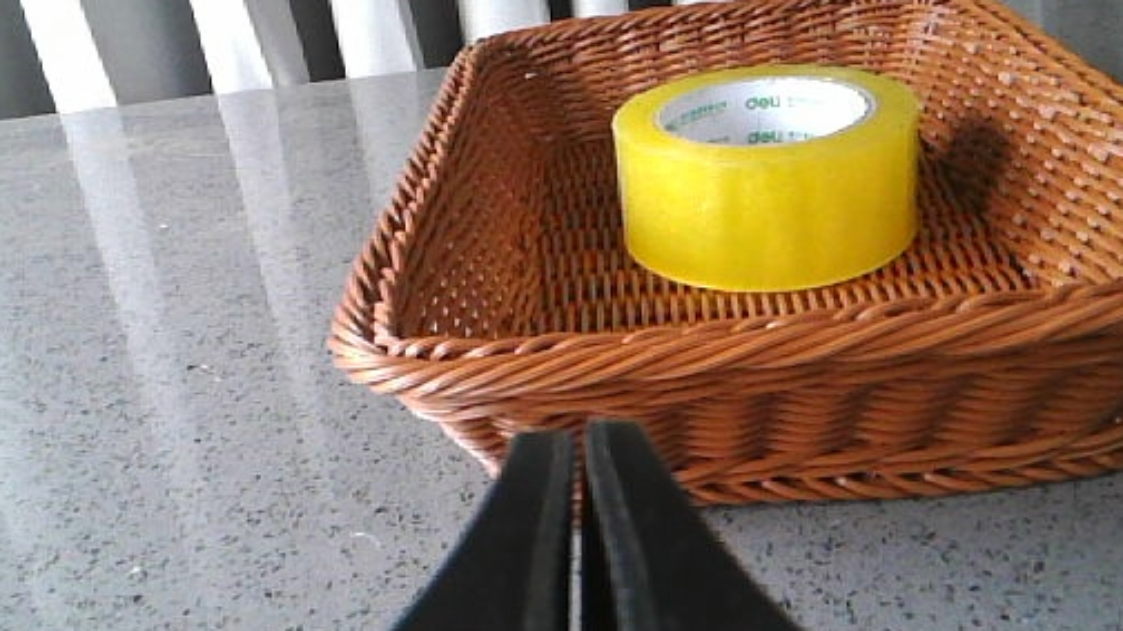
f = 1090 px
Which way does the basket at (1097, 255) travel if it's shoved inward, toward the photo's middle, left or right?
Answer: Left
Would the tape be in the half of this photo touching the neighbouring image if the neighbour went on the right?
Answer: Yes
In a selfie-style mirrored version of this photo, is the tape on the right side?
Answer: No
